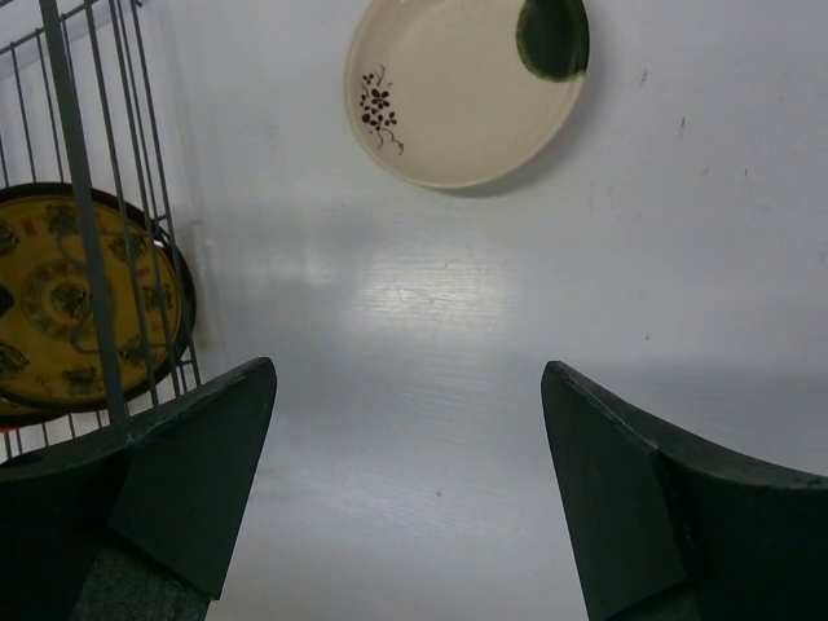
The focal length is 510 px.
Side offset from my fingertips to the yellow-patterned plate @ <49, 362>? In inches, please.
Left 9.0 in.

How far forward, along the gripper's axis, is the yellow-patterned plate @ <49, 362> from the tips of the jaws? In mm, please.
98 mm.

